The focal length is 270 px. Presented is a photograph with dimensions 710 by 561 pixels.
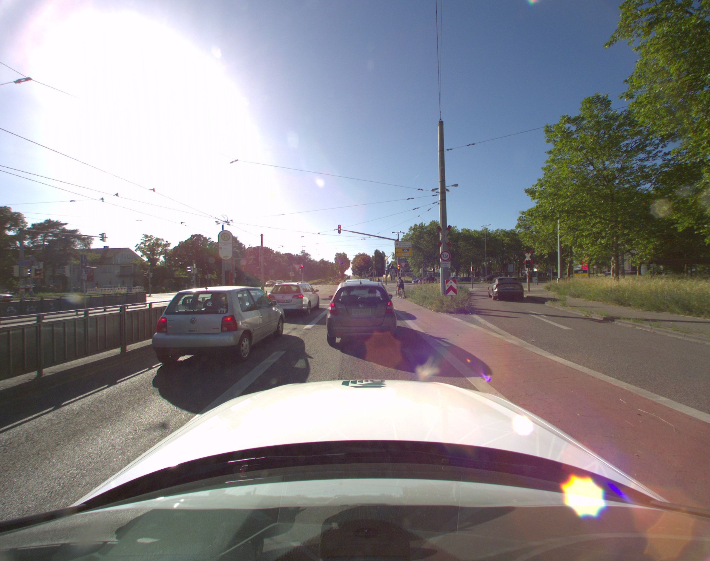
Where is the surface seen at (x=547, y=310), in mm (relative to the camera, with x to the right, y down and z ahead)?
(8770, 1468, 12434)

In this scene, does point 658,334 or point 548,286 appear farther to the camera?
point 548,286

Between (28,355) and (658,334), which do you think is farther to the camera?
(658,334)

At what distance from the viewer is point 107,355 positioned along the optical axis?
5235mm

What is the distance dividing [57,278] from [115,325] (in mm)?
93845

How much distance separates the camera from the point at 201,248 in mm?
65149

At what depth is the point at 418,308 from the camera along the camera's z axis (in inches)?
545

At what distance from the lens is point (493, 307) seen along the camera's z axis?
551 inches

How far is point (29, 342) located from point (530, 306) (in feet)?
57.6

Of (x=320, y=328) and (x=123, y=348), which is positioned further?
(x=320, y=328)

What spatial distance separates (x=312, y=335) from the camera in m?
7.43

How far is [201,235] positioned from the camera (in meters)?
66.3

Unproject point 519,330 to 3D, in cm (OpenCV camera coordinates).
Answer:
(471, 151, 783)

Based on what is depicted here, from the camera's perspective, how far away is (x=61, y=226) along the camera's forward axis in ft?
219

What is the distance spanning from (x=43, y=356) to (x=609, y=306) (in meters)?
18.3

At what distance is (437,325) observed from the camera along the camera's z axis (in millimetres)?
8874

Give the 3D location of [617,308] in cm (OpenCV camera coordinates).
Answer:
(1128, 127, 1164)

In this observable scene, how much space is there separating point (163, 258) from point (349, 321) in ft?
222

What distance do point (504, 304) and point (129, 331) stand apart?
657 inches

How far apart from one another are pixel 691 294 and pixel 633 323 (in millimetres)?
2708

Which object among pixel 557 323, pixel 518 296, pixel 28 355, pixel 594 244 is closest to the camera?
pixel 28 355

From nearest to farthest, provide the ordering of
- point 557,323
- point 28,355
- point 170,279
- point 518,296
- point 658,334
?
point 28,355 → point 658,334 → point 557,323 → point 518,296 → point 170,279

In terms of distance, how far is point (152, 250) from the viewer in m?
62.6
